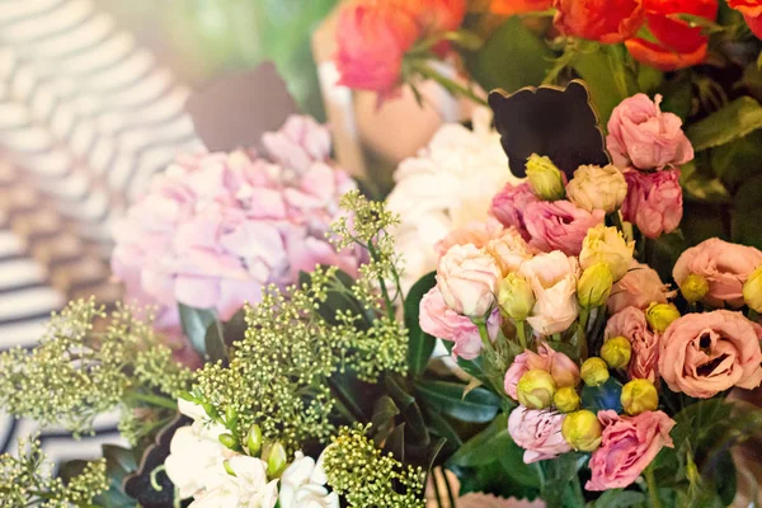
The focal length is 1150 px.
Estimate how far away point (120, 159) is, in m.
0.89
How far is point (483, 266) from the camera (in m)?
0.61
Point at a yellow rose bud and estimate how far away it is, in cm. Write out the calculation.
Position in the image: (607, 250)
Opposite edges: (584, 238), (631, 263)
Size in the image = √((631 - 584)² + (263 - 238)²) = 53 px
Real size ≈ 2.9 cm
Distance = focal length × real size / size in the image = 1150 × 2.9 / 53 = 62.9 cm
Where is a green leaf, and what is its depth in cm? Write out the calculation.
Position in the image: (413, 325)
Opposite edges: (417, 375), (421, 278)
Size in the image = √((421 - 417)² + (375 - 278)²) = 97 px
Real size ≈ 6.4 cm
Distance = focal length × real size / size in the image = 1150 × 6.4 / 97 = 75.9 cm
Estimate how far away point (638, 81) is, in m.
0.79
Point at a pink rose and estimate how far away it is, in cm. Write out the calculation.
Position in the image: (711, 353)
Opposite edges: (659, 361), (758, 347)
Size in the image = √((758 - 659)² + (361 - 347)²) = 100 px
Real size ≈ 5.4 cm
Distance = focal length × real size / size in the image = 1150 × 5.4 / 100 = 62.1 cm
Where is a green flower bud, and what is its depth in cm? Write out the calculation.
Position in the image: (545, 178)
Opposite edges: (530, 155), (558, 198)
Size in the image = √((558 - 530)² + (198 - 155)²) = 51 px
Real size ≈ 2.9 cm
Distance = focal length × real size / size in the image = 1150 × 2.9 / 51 = 65.4 cm
